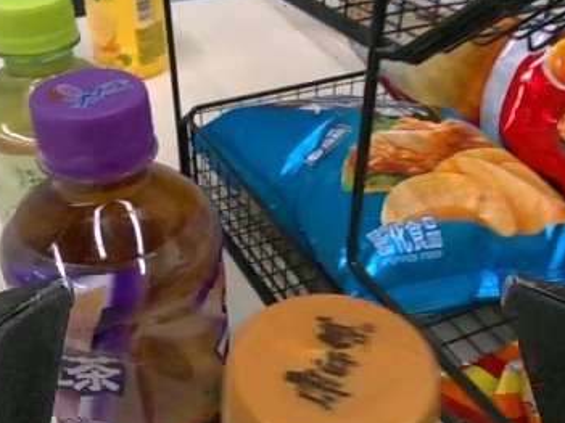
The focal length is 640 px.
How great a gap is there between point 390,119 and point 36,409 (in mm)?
235

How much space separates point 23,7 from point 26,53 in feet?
0.05

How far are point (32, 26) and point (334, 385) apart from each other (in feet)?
0.59

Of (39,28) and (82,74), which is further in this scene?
(39,28)

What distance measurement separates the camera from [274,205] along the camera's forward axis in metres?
0.29

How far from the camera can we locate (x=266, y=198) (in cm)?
29.2

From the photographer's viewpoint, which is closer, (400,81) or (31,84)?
(31,84)

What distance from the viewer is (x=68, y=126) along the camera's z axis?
14.8 centimetres

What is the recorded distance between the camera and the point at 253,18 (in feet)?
2.09

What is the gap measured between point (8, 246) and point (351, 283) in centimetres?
12.1

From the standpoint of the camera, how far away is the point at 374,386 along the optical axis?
0.08 meters

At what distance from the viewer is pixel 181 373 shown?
188mm

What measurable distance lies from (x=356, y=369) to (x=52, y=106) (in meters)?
0.10

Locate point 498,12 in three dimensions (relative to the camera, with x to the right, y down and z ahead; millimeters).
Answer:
(46, -43, 141)

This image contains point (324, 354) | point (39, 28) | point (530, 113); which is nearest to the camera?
point (324, 354)

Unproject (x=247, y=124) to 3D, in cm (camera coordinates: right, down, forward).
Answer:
(-1.8, -4.3, 32.0)

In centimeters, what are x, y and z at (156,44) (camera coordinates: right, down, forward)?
(-10.3, -13.7, 51.6)

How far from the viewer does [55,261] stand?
0.16 metres

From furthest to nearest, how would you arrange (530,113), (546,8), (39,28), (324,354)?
(530,113)
(39,28)
(546,8)
(324,354)

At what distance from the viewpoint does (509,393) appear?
228 mm

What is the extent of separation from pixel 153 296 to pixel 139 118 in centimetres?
4.7

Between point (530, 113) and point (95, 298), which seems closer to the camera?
point (95, 298)

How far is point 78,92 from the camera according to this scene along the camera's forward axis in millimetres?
156
